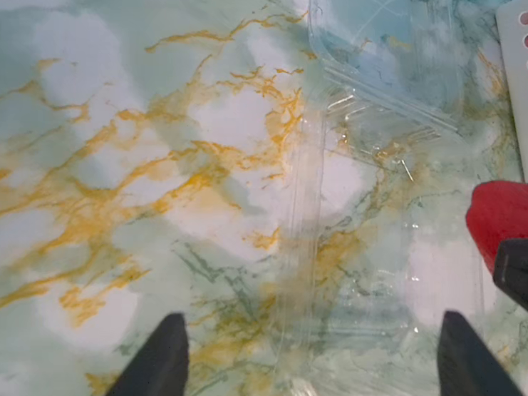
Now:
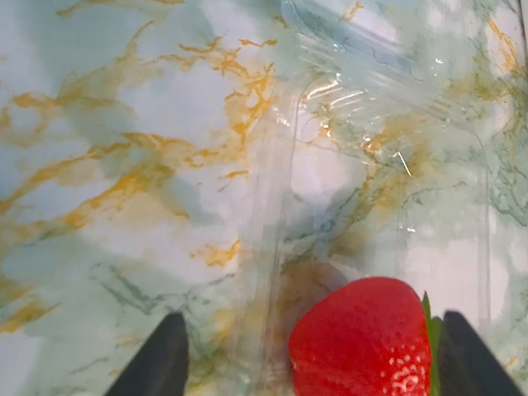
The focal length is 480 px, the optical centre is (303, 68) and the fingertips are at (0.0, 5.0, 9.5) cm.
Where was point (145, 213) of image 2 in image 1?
[209, 203]
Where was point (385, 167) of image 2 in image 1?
[392, 173]
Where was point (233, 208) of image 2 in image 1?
[273, 203]
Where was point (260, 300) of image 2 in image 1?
[296, 278]
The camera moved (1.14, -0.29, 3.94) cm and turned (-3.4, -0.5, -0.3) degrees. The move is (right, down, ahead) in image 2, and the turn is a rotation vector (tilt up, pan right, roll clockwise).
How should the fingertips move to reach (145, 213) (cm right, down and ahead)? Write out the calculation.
In image 1: (209, 203)
Lens distortion: small
Corrected for the turn = (209, 203) rotated by (3.4, 0.5, 0.3) degrees = (214, 172)
Shift in x = 214 - 145 = 69 px
Pixels from centre = 214 - 303 = -89 px
Depth = (focal length · move right - pixels from centre · move ahead) / shift = (480 · 1.14 - (-89) · 3.94) / 69 = (547.2 - (-350.66)) / 69 = 897.86 / 69 = 13.0 cm
Right of the camera ≈ -4.3 cm
Down from the camera ≈ 3.7 cm
Offset = (right, down, depth) - fingertips = (-4.3, 3.7, 13.0) - (0.0, 5.0, 9.5) = (-4.3, -1.3, 3.5) cm
Would the fingertips close on that exact spot? no
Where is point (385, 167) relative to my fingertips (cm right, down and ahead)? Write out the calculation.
In image 1: (392, 173)
Lens distortion: small, but non-square pixels can throw off triangulation
Estimated depth ≈ 19.4 cm
Right of the camera ≈ 3.3 cm
Down from the camera ≈ 3.8 cm
Offset = (right, down, depth) - fingertips = (3.3, 3.8, 19.4) - (0.0, 5.0, 9.5) = (3.3, -1.2, 9.9) cm
Would the fingertips close on that exact spot? no
